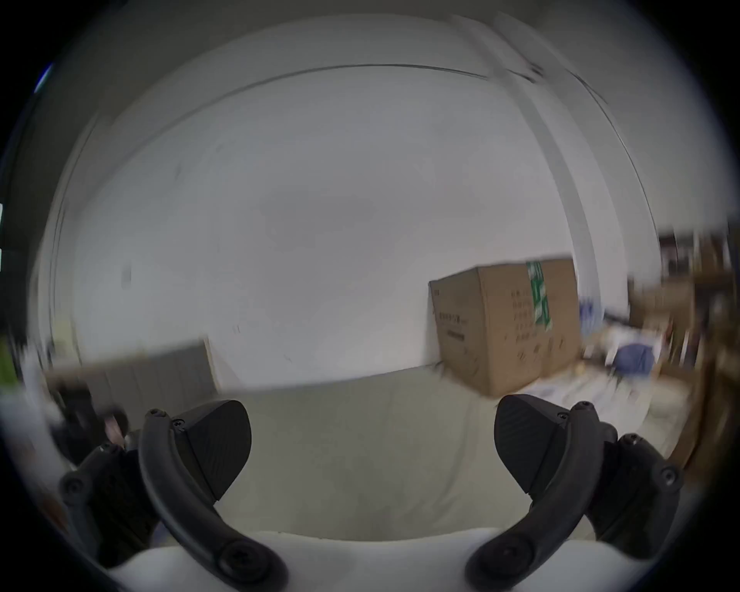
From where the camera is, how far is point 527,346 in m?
0.669

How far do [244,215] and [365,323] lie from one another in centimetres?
109.3

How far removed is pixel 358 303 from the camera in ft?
4.221

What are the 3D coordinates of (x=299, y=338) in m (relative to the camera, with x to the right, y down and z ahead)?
(-0.424, 0.253, 1.270)

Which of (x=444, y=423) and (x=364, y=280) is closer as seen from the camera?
(x=444, y=423)

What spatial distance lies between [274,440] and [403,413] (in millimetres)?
478

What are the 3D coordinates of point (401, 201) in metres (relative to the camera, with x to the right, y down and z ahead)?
(0.201, -0.605, 1.313)

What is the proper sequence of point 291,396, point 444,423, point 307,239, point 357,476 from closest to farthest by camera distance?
1. point 357,476
2. point 444,423
3. point 291,396
4. point 307,239

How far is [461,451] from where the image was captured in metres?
0.446

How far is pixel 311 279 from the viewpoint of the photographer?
1.283 meters

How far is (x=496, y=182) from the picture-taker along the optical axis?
52.96 inches

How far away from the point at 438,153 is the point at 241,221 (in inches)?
58.01

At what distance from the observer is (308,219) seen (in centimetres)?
129.4

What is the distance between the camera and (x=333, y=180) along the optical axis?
130.5cm

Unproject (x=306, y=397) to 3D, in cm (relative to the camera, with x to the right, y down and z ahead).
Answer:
(-32.1, 51.5, 101.2)

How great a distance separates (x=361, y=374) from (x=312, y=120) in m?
1.880

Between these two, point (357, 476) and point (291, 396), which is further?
point (291, 396)

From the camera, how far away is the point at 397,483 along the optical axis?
38.0 cm

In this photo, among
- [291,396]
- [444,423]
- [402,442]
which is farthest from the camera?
[291,396]

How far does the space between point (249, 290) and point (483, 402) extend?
139.4 centimetres

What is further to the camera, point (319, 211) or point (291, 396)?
point (319, 211)

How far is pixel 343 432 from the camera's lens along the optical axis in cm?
65.1

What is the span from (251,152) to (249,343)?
1425 millimetres
